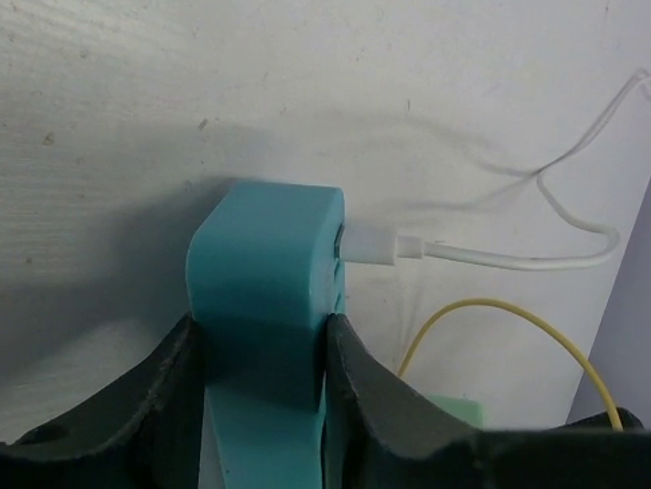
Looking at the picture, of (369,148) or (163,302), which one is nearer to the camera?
(163,302)

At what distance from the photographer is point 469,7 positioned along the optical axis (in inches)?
9.09

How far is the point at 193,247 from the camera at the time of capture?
12.8 cm

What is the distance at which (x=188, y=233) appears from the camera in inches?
6.27

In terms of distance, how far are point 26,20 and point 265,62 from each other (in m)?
0.069

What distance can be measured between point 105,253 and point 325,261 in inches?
2.39

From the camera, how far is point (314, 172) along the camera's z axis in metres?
0.192

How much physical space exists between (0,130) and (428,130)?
173mm

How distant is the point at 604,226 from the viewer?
0.479 m

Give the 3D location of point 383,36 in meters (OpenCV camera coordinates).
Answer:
(0.022, -0.078, 0.196)

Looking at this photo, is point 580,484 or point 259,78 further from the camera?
point 259,78

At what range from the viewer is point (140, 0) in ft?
0.419

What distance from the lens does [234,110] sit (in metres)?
0.158

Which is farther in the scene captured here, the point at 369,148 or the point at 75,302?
the point at 369,148

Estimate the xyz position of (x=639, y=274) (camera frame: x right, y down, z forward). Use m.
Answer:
(0.360, 0.034, 0.615)

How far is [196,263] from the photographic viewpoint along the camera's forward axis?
0.127m

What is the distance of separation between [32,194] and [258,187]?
61mm
